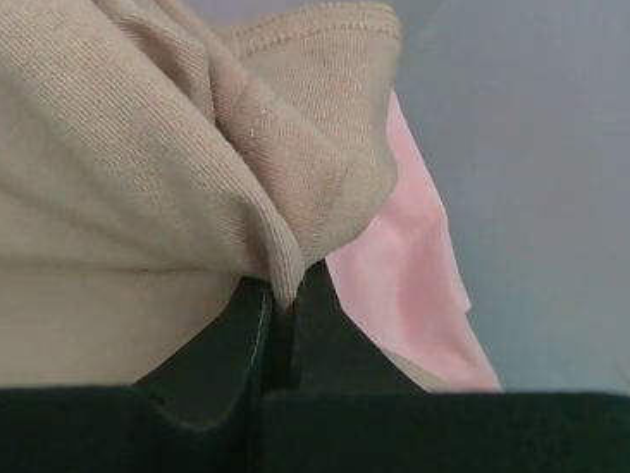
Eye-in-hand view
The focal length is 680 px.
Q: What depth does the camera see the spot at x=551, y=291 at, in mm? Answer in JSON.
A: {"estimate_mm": 435}
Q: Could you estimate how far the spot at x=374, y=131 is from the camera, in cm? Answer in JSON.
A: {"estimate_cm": 14.3}
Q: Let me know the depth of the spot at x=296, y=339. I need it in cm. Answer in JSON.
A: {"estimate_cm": 9.8}
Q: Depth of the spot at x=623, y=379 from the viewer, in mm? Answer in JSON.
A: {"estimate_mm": 408}
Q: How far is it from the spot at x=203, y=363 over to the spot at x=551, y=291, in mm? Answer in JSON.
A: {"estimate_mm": 384}
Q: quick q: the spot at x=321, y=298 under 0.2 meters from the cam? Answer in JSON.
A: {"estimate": true}
